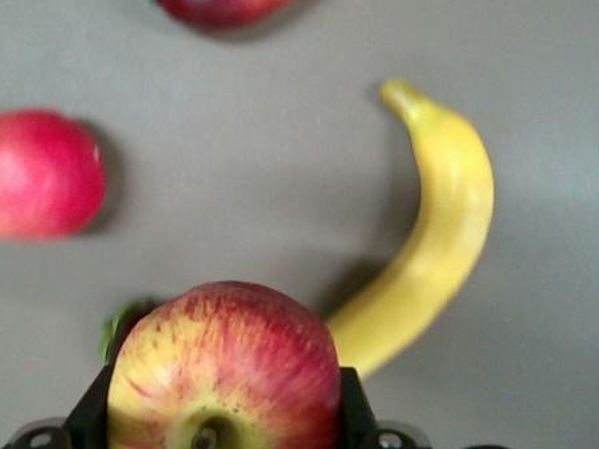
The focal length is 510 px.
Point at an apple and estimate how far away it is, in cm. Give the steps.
Position in the image: (222, 402)
Endpoints: (109, 402), (339, 402)
Size in the image = 339 − 109 = 230 px
True size ≈ 5.8 cm
Distance = focal length × true size ÷ size in the image = 510 × 5.8 ÷ 230 = 12.9 cm
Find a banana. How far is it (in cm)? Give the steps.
Position in the image: (384, 318)
Endpoints: (389, 360), (446, 107)
Size in the image = √((446 − 389)² + (360 − 107)²) = 259 px
True size ≈ 14.9 cm
Distance = focal length × true size ÷ size in the image = 510 × 14.9 ÷ 259 = 29.3 cm
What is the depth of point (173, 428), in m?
0.122
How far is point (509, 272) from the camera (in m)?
0.321
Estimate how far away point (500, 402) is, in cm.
33.0
